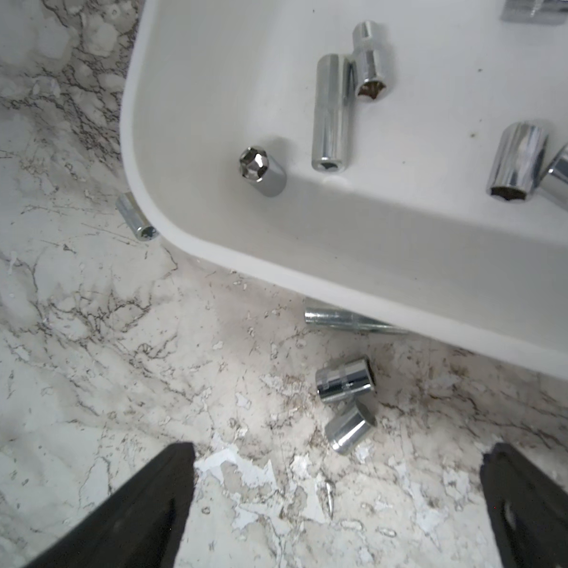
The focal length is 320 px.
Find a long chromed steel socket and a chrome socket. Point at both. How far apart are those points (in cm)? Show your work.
Long chromed steel socket: at (523, 143), depth ~ 13.1 cm
Chrome socket: at (263, 173), depth ~ 15.0 cm
Difference in the image plane ~ 11.1 cm
Depth difference = 15.0 - 13.1 = 1.9 cm
Straight-line distance = sqrt(difference in the image plane**2 + depth difference**2) = sqrt(11.1**2 + 1.9**2) = 11.3 cm
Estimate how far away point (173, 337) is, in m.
0.18
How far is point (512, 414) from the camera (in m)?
0.14
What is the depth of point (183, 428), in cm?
17.5
